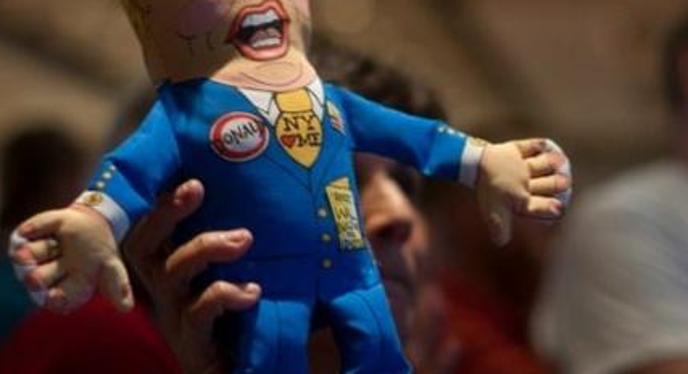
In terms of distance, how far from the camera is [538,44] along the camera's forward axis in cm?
1223

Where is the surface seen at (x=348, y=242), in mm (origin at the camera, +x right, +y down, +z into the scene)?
(4, 44, 1442)

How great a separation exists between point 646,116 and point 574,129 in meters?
0.82

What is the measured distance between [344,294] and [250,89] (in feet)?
0.58

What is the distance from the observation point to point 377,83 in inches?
75.9

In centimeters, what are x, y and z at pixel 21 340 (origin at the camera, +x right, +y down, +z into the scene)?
(-41, 20, 231)

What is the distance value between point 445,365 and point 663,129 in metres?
13.0

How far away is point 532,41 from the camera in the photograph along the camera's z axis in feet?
39.8

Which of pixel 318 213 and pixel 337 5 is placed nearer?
pixel 318 213

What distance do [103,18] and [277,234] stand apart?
10205mm

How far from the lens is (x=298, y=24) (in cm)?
149

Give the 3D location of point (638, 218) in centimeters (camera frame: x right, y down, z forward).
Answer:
(48, 5, 297)

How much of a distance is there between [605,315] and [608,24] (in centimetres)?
866

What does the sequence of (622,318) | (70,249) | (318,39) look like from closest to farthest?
(70,249) → (318,39) → (622,318)

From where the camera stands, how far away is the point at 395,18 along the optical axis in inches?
445

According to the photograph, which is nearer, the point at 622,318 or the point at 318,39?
the point at 318,39

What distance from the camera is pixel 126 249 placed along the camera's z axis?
1531 millimetres

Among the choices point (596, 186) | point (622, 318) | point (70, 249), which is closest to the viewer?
point (70, 249)

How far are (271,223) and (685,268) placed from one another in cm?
160

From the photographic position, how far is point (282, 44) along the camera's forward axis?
1467 mm

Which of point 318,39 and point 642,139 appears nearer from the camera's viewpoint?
point 318,39

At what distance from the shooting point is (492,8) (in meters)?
11.2

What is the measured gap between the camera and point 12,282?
3.48 m
